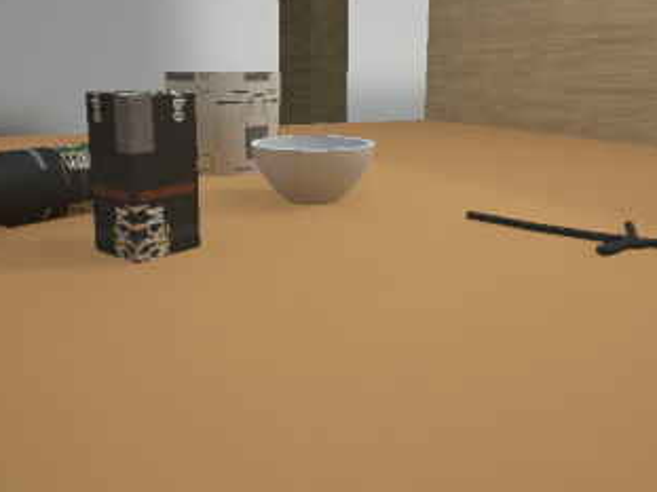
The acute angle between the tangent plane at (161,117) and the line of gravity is 0 deg.
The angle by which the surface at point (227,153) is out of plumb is 10 deg.
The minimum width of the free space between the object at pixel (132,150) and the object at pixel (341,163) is 99 mm.
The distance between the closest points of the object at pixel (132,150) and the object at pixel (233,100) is 209 mm.
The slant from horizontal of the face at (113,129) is 90 deg.
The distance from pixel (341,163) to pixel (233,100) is 177 mm.
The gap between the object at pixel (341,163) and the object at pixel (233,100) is 75 mm.
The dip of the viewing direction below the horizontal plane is 16 deg.
